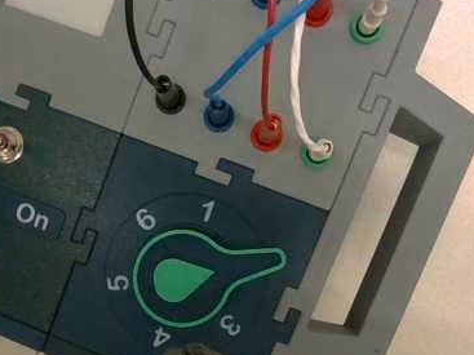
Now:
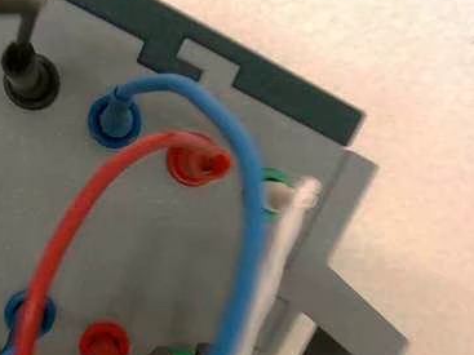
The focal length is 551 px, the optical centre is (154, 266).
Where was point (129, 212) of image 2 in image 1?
[278, 48]
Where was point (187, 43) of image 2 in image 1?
out of view
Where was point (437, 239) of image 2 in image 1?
out of view
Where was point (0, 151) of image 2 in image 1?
[199, 19]
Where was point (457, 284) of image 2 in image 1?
out of view
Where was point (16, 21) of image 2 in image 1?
out of view
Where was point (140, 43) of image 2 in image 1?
out of view
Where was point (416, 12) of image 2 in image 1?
out of view
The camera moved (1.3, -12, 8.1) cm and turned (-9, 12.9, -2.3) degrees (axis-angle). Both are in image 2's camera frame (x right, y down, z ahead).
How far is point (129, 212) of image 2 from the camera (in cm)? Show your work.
Match in image 1: (278, 48)
Lens distortion: small
With the camera's turn undone = (278, 48) rotated by (9, -12.9, 2.3) degrees = (167, -49)
Disparity in y = -49 - 212 = -261 px
Pixels from centre = -49 - 266 = -315 px
Depth = (focal length * move down - pixels from centre * move ahead) / disparity = (551 * (-12) - (-315) * 8.1) / (-261) = (-6612 - (-2551.5)) / (-261) = -4060.5 / (-261) = 15.6 cm
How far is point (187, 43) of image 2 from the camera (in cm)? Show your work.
Match in image 1: out of view, so can't triangulate
Depth: about 14.6 cm
